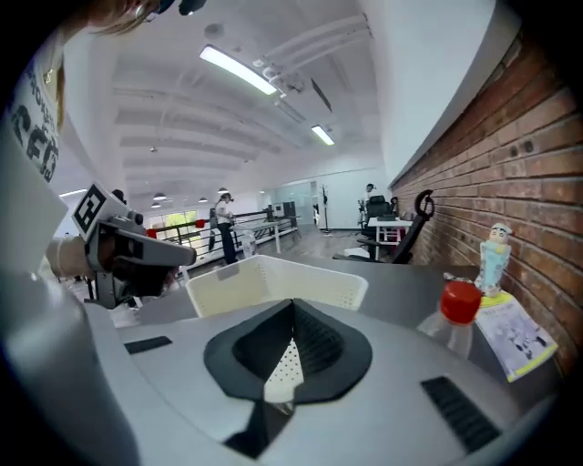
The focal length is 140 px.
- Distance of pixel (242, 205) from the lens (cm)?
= 590.0
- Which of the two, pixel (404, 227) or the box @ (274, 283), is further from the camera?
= pixel (404, 227)
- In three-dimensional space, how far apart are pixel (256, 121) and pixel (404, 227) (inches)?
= 156.6
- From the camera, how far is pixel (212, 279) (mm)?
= 347
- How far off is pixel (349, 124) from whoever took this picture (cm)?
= 300.6
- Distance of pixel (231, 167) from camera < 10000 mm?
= yes
